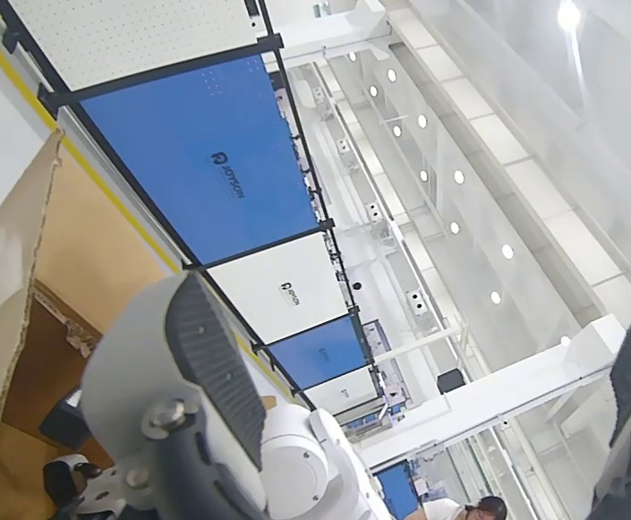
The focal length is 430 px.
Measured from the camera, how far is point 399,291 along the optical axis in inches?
292.27

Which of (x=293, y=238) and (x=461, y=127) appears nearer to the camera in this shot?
(x=293, y=238)

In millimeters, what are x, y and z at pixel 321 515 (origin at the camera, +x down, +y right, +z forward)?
(242, 3, 399)

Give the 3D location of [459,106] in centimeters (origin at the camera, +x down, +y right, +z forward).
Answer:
(-262.3, 238.8, 702.4)

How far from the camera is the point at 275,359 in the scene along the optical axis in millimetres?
4907

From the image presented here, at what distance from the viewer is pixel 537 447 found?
6.64m

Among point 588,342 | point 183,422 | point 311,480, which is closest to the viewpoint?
point 183,422

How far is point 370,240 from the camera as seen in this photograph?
25.829 feet

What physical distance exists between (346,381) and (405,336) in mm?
1711

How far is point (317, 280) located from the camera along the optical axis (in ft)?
13.32

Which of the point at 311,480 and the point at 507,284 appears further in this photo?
the point at 507,284

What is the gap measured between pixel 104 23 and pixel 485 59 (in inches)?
240.97

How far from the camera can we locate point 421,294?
7.46 m

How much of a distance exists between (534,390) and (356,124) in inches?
240.83

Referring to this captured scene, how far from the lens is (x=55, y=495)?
0.44 m

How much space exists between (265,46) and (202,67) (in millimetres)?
343

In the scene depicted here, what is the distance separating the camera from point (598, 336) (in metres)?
4.51

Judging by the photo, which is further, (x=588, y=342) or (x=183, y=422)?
(x=588, y=342)

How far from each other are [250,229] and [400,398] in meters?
4.28

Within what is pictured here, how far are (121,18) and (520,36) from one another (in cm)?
567.6

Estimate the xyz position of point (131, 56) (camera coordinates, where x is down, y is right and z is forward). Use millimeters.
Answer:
(-991, -889, 2366)

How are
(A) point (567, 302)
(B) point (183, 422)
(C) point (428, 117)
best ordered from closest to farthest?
(B) point (183, 422) → (A) point (567, 302) → (C) point (428, 117)

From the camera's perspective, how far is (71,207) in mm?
457
